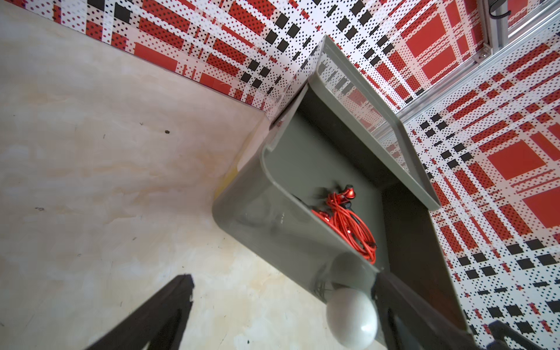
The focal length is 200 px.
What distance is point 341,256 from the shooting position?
10.3cm

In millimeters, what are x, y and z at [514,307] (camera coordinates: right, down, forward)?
(525, 286, 444)

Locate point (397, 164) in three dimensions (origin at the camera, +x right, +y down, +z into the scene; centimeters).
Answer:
(11.0, -0.8, 18.9)

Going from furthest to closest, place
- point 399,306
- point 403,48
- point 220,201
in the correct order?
point 403,48 → point 220,201 → point 399,306

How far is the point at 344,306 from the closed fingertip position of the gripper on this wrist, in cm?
4.3

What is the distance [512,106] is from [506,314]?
0.47 meters

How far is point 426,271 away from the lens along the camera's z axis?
18.5 centimetres

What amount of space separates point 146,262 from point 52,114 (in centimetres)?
18.5

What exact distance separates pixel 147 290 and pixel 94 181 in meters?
0.12

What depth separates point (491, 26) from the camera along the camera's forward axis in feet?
1.40

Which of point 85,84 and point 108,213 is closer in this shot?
point 108,213

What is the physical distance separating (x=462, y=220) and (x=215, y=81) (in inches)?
28.06

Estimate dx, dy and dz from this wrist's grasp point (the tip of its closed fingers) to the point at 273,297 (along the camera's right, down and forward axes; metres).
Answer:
(-0.013, 0.112, 0.179)

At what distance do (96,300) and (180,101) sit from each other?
27.8 centimetres

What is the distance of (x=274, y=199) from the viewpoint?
0.296ft

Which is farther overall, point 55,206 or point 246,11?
point 246,11

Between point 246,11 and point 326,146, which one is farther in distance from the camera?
point 246,11

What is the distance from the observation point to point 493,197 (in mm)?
492

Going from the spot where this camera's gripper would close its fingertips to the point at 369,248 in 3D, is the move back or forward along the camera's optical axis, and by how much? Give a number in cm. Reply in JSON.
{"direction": "forward", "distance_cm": 8.3}

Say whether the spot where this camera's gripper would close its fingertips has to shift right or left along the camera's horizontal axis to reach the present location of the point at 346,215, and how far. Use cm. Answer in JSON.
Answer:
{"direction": "right", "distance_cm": 5.7}

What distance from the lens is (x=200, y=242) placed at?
0.25m

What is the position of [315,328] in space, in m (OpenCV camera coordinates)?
(0.048, 0.216, 0.292)

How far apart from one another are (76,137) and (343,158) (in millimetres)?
314

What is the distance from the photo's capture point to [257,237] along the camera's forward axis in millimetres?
113

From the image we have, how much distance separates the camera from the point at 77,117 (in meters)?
0.23

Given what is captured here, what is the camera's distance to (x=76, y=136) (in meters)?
0.22

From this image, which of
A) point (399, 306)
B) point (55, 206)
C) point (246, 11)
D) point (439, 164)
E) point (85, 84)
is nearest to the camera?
point (399, 306)
